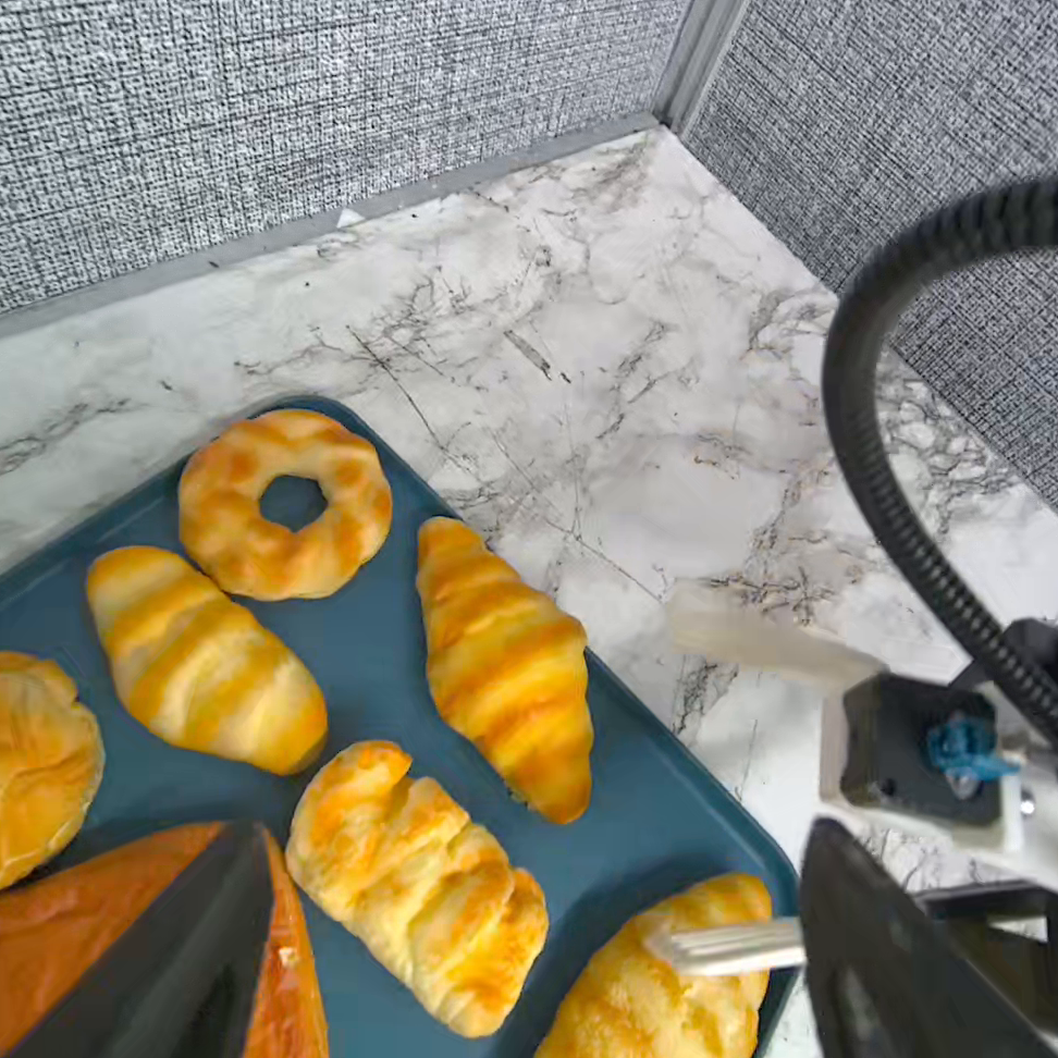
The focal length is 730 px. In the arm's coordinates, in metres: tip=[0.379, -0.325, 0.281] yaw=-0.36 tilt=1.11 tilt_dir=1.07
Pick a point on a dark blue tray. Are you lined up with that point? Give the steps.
Dark blue tray: pixel (661, 833)
Going straight down, the gripper lands at: (356, 961)
Offset right in the image: about 0.143 m
Offset up in the image: about 0.049 m
Image right, in the arm's axes = (cos(yaw), sin(yaw)) = (cos(-0.36), sin(-0.36)) = (0.936, -0.352)
Image up, in the arm's axes = (-sin(yaw), cos(yaw)) = (0.352, 0.936)
Move = offset right * image right + offset up * image up = 0.143 * (0.936, -0.352) + 0.049 * (0.352, 0.936) = (0.151, -0.004) m
New position = tip + move = (0.379, -0.325) + (0.151, -0.004) = (0.530, -0.329) m
Length of the move = sqrt(0.151^2 + (-0.004)^2) = 0.151 m
Lined up (within 0.02 m)? 0.151 >= 0.02, so no
